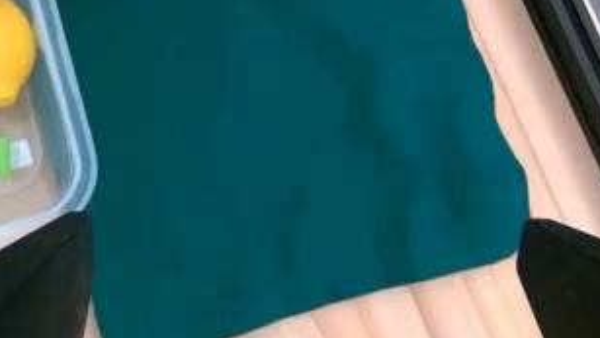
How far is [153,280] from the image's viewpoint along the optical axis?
0.973 feet

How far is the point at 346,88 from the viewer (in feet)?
1.08

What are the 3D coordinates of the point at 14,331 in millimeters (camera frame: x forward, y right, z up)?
(73, -33, -19)

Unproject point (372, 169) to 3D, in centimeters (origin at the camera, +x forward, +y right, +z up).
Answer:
(32.9, 3.6, 0.0)

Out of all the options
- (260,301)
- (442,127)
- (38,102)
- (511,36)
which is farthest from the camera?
(511,36)

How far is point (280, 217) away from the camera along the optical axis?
12.44 inches

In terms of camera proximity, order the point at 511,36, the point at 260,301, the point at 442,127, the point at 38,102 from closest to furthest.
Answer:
the point at 38,102 → the point at 260,301 → the point at 442,127 → the point at 511,36

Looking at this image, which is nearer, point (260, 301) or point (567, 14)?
point (260, 301)

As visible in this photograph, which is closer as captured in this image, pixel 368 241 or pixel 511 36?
pixel 368 241

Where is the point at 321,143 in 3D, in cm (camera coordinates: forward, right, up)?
(32.4, 1.0, 1.3)

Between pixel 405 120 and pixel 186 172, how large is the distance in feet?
0.38

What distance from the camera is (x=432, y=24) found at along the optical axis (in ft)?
1.12

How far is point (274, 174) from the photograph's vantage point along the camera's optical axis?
31.7 centimetres

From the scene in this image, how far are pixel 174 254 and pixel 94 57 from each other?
0.334 feet

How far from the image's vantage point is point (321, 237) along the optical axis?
0.32 meters

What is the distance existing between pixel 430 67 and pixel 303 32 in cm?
7.0

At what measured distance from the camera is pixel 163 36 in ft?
1.00

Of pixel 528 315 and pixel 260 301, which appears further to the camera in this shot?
pixel 528 315

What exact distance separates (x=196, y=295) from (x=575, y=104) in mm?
235

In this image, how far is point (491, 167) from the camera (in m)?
0.34

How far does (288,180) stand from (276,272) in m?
0.04

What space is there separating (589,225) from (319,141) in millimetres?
162

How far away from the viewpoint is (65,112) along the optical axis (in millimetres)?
262
